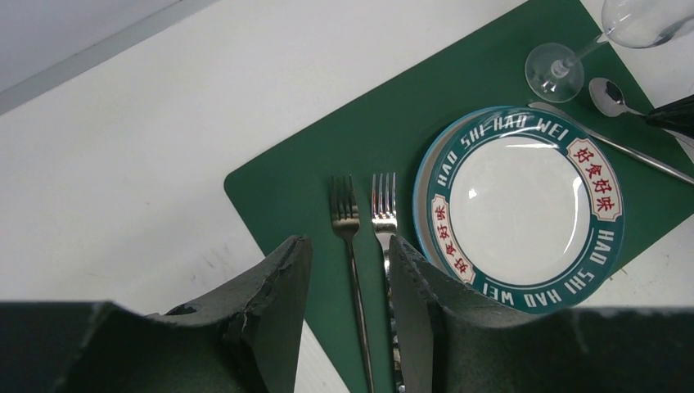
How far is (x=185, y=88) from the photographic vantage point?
1.137ft

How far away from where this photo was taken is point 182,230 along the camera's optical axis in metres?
0.336

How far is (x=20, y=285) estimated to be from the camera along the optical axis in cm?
32.1

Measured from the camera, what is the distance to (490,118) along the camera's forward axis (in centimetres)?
33.6

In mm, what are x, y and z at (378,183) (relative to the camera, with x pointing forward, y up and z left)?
(352, 36, -33)

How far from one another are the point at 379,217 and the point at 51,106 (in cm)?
33.8

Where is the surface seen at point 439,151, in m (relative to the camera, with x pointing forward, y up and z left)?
(0.330, 0.065, -0.090)

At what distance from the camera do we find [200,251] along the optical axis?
0.336m

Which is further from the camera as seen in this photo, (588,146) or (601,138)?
(601,138)

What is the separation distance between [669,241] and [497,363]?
473 mm

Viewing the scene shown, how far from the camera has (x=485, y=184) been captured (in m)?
0.347

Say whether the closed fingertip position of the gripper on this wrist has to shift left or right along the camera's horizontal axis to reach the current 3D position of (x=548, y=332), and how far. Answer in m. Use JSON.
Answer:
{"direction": "right", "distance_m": 0.022}

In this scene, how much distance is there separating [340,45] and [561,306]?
1.124 ft

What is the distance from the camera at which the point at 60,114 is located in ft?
1.097

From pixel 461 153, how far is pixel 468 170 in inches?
0.78

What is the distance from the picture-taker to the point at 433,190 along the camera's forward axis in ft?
1.076

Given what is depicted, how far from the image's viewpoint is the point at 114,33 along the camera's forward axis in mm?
345

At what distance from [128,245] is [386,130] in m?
0.275

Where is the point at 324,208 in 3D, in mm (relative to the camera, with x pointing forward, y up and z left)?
(348, 11, 21)

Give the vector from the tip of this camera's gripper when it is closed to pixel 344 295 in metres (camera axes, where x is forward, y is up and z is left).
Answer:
(0.194, -0.056, 0.000)

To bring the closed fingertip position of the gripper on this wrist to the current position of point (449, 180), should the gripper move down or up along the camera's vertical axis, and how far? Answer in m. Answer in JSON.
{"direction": "up", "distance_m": 0.057}

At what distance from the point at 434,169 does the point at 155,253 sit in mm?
276

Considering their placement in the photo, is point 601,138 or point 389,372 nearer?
point 389,372

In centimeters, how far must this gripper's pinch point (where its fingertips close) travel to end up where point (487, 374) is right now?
10.3
